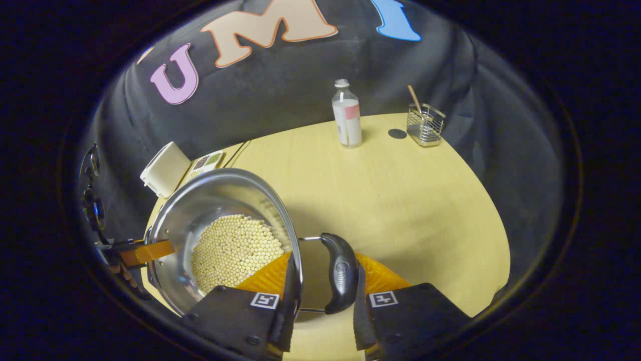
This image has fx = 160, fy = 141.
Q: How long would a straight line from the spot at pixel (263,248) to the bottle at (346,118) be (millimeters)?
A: 319 mm.
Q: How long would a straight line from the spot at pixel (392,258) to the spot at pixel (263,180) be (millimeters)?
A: 220 mm.
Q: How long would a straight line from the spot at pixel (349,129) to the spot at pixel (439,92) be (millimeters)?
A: 437 mm.
